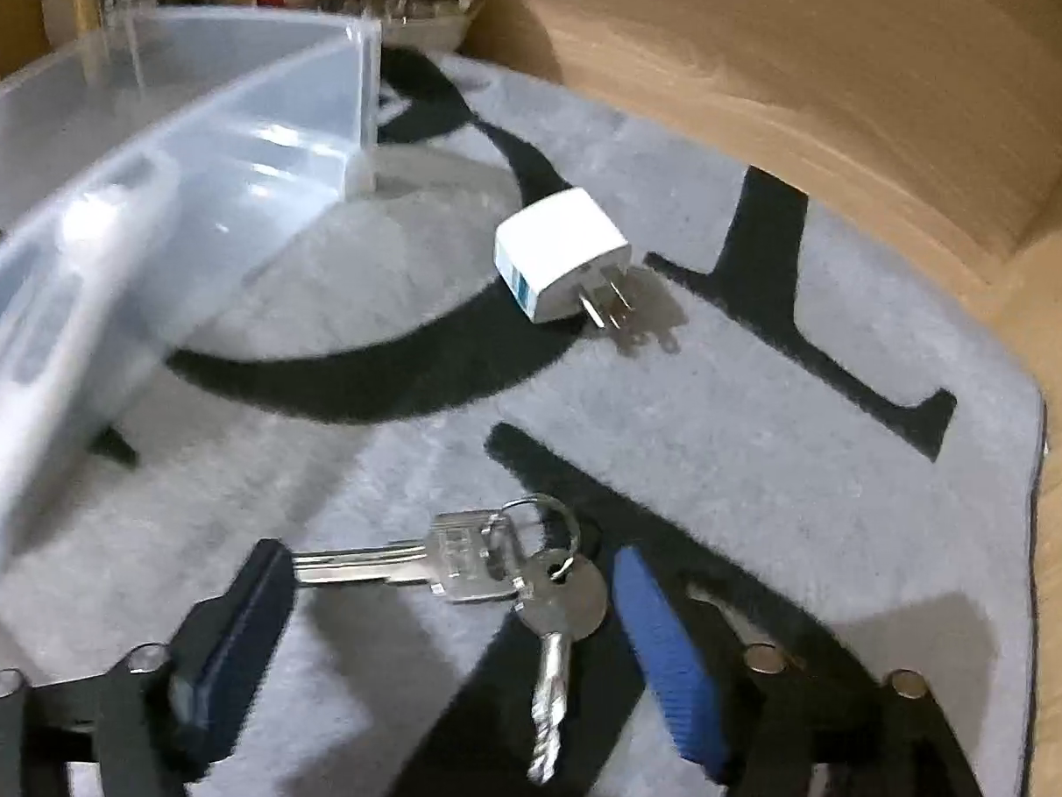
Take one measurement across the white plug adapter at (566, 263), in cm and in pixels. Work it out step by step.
Real size ≈ 4.7 cm
Edges: (530, 205), (605, 324)
Size in pixels = √((605 − 530)² + (324 − 205)²) = 141 px
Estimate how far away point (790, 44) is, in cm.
23.1
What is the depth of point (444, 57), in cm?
28.6
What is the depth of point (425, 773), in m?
0.104
